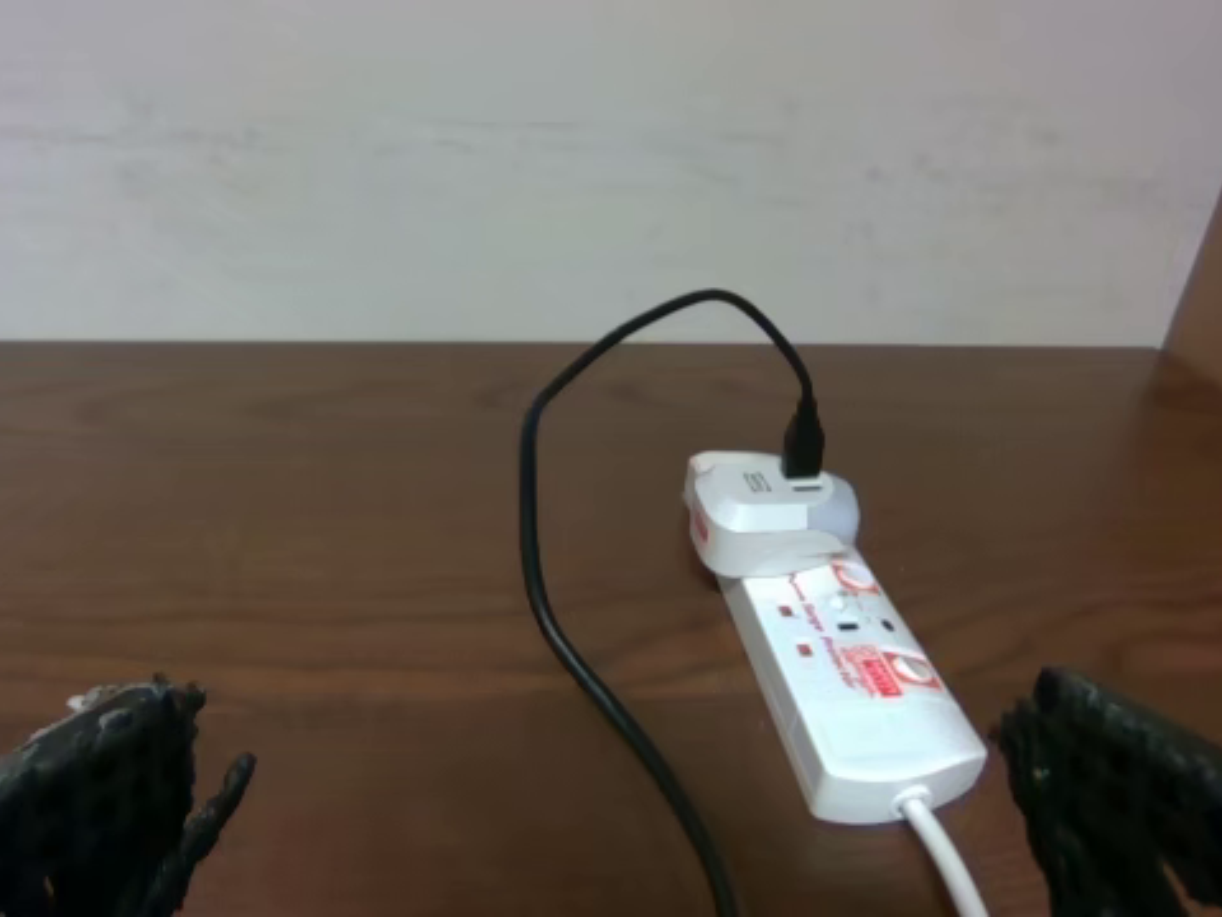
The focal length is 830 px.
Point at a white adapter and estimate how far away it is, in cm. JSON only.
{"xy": [884, 747], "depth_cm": 28.0}
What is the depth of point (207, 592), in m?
0.368
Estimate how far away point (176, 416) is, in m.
0.504
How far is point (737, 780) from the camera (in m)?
0.293
